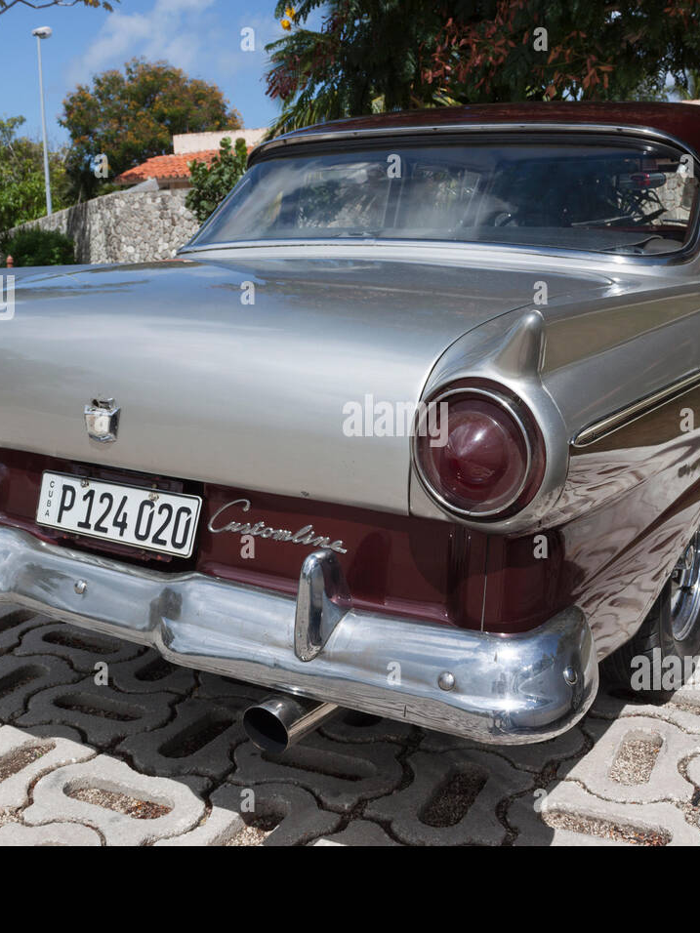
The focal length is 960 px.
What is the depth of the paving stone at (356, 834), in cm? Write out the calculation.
Edges: (314, 843), (399, 843)
Real size ≈ 20.7 cm
Apparent size = 399 - 314 = 85 px
Depth = focal length * real size / apparent size = 960 * 20.7 / 85 = 233.8 cm
